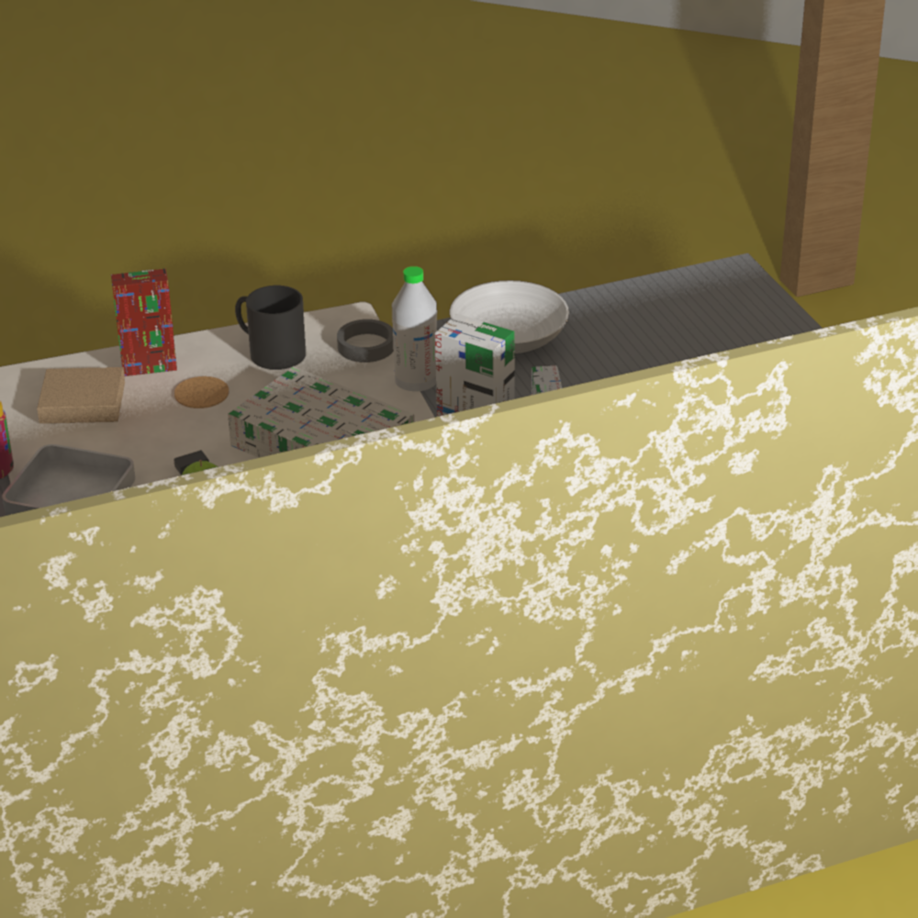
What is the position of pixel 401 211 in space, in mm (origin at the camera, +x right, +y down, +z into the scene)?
(-138, -594, 5163)

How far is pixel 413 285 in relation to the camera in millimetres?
3272

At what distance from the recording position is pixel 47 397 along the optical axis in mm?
3302

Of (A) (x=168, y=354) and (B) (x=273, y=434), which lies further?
(A) (x=168, y=354)

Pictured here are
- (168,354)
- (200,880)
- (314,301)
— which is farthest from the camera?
(314,301)

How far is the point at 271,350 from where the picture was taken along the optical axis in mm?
3392

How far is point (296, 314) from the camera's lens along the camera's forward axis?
337.3 centimetres

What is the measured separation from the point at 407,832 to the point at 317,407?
0.650m

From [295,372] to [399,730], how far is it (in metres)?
0.661

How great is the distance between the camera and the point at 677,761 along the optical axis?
3.145 meters

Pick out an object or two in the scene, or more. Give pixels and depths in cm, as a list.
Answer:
- tray (66, 477): 317.9 cm
- box (473, 364): 320.0 cm

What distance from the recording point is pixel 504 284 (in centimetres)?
353.3

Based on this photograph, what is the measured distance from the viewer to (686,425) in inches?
109.73

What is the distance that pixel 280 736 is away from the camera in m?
2.824

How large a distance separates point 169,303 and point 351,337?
12.40 inches

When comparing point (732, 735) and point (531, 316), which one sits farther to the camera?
point (531, 316)

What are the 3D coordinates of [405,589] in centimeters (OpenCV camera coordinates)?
(-6.9, 16.8, 276.4)

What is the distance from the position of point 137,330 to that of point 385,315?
1.468m
